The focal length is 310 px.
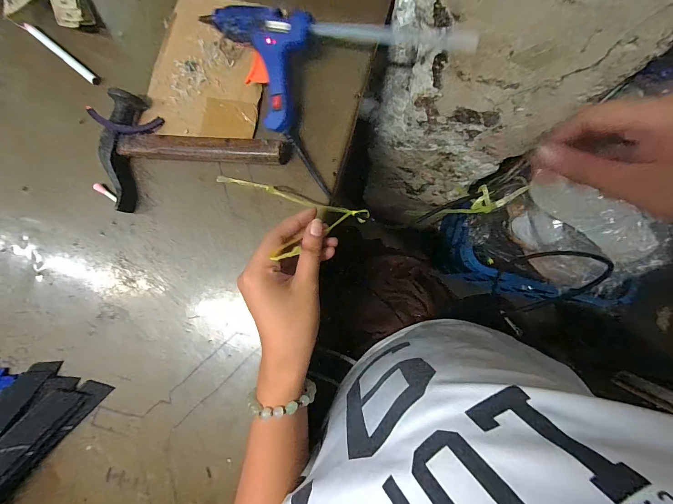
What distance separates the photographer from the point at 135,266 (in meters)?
0.320

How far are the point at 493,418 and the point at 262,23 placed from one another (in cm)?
35.9

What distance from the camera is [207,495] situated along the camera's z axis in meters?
0.303

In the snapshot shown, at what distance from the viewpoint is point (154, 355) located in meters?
0.317

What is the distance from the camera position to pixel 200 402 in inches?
12.09

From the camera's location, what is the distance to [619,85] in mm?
249

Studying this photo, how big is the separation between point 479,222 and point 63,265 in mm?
683

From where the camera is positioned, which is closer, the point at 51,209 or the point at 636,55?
the point at 636,55

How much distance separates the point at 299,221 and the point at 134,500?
12.71 inches

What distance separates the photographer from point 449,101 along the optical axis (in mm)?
328

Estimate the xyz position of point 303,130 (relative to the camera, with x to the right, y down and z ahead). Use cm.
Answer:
(-3.4, -12.5, 32.2)

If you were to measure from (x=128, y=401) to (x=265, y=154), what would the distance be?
28.3cm

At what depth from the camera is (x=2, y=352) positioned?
332 mm

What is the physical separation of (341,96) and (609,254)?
0.526 m

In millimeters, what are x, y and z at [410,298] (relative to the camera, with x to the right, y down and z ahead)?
(103, 64, 430)

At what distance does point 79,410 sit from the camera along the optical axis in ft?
1.041

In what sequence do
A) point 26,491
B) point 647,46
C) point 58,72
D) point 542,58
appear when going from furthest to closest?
point 58,72 → point 26,491 → point 542,58 → point 647,46

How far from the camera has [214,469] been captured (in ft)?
0.998

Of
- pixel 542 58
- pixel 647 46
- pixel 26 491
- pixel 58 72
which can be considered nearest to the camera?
pixel 647 46

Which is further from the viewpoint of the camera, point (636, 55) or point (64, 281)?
point (64, 281)

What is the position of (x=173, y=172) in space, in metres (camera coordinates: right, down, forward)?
(-0.171, -0.084, 0.328)

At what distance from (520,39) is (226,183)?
27.5cm

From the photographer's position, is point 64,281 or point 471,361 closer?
point 471,361
